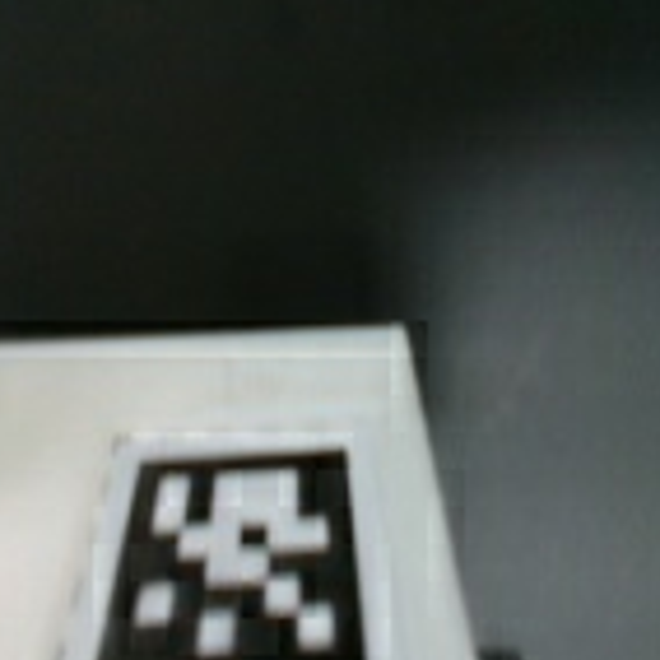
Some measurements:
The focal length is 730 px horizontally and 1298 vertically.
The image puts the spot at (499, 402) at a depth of 0.101 m.
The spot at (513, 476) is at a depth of 0.104 m.
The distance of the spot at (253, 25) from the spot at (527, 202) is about 0.037 m.
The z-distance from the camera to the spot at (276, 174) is 0.095 m.
